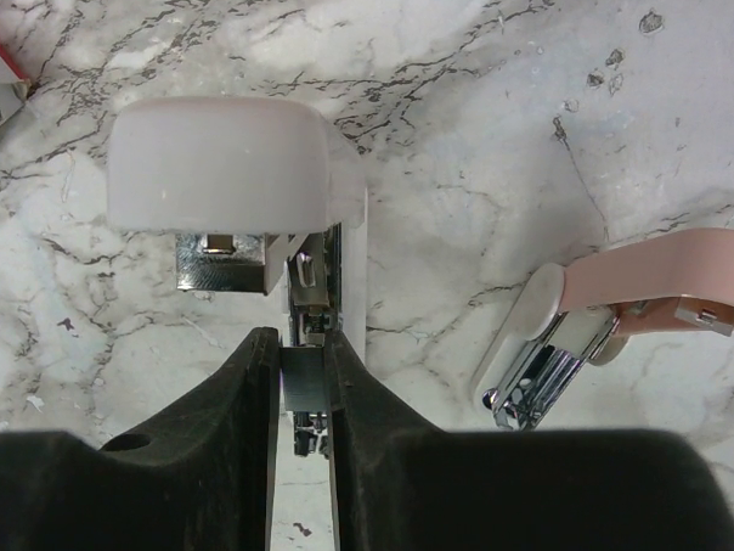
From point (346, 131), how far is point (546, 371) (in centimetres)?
10.2

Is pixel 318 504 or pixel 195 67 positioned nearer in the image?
pixel 195 67

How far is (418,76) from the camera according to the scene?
6.32 inches

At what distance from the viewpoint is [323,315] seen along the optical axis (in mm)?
143

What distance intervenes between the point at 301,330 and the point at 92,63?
111 millimetres

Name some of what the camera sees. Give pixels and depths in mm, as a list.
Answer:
- pink stapler (653,285): 122 mm
- thin metal strip (303,393): 148 mm
- grey tray (7,100): 161 mm
- white stapler (221,162): 59 mm

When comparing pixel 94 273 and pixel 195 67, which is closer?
pixel 195 67

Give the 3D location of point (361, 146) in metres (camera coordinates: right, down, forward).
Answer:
(-0.002, -0.041, 0.169)

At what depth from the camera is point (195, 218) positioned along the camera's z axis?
5.9 cm

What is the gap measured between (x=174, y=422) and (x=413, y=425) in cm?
3.7

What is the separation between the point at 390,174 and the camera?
0.172 m

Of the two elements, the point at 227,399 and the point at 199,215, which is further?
the point at 227,399

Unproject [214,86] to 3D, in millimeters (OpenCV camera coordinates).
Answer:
(-49, -60, 164)

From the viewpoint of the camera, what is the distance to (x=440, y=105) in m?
0.163

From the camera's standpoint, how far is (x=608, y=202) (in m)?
0.173

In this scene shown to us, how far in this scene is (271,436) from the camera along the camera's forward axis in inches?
4.64

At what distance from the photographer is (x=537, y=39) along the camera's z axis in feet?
0.509

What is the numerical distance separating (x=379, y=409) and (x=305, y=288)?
2.25 inches
